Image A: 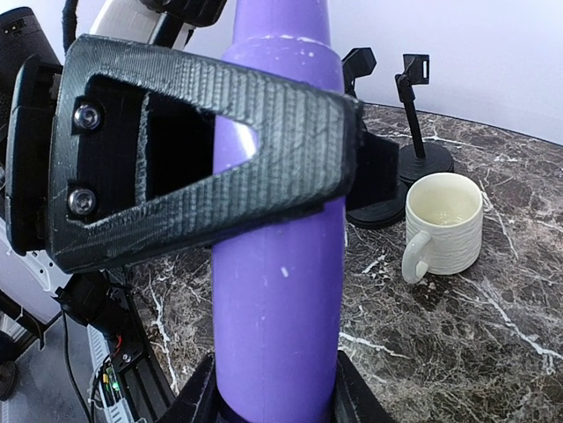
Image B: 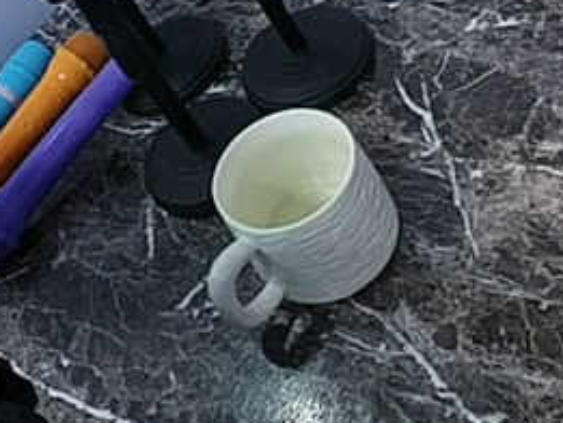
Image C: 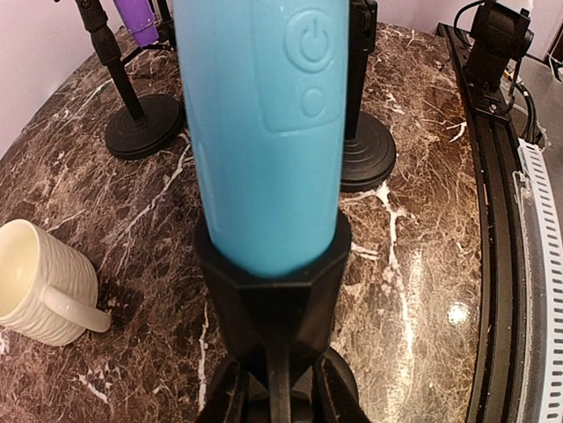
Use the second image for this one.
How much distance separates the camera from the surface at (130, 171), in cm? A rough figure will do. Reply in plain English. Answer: The range from the camera to the surface at (130, 171) is 61 cm.
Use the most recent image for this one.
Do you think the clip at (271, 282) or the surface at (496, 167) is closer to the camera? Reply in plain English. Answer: Of the surface at (496, 167) and the clip at (271, 282), the one nearer the lens is the clip at (271, 282).
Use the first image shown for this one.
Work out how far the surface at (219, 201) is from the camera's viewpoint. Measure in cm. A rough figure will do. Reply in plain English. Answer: Seen from the camera, the surface at (219, 201) lies at a depth of 6 cm.
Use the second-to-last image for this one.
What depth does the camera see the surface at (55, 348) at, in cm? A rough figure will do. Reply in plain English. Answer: The scene depth at the surface at (55, 348) is 53 cm.
